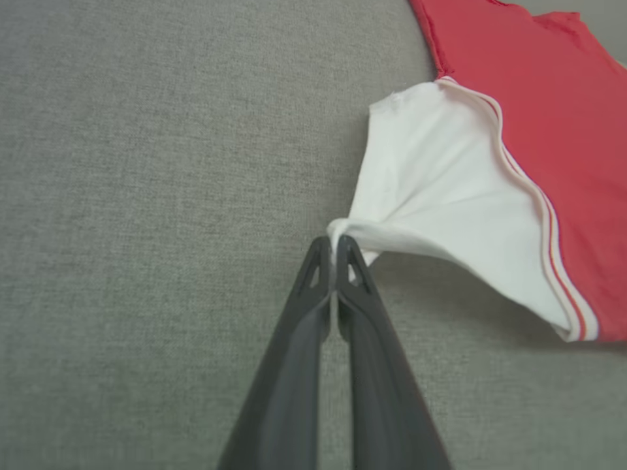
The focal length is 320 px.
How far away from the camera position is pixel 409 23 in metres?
0.245

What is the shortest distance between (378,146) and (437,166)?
3.4 centimetres

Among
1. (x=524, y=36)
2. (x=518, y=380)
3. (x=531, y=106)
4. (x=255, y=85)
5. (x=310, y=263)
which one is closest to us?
(x=310, y=263)

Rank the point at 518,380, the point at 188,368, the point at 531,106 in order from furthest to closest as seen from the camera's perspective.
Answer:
the point at 531,106 → the point at 518,380 → the point at 188,368

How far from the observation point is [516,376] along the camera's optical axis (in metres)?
0.148

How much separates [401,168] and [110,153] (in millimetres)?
134

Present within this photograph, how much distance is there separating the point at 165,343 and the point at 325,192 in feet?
0.303

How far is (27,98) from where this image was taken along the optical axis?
0.443 feet

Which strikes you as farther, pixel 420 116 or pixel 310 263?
pixel 420 116

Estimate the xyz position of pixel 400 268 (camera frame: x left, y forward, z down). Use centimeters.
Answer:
(-4.1, 15.0, 1.6)

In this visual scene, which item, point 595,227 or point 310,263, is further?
point 595,227

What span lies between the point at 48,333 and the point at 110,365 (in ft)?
0.076

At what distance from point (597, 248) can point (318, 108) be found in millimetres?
185

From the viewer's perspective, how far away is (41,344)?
0.106 metres

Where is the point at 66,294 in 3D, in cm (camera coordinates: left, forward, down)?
(8.7, 11.3, 2.1)

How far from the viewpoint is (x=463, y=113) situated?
185mm

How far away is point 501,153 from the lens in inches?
6.95

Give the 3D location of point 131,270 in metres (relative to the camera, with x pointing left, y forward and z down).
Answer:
(0.068, 0.121, 0.013)

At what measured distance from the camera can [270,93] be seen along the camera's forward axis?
17.2 centimetres

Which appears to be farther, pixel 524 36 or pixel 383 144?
pixel 524 36

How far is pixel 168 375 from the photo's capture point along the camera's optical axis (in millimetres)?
113

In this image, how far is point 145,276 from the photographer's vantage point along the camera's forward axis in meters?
0.121

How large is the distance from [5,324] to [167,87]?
0.119 m
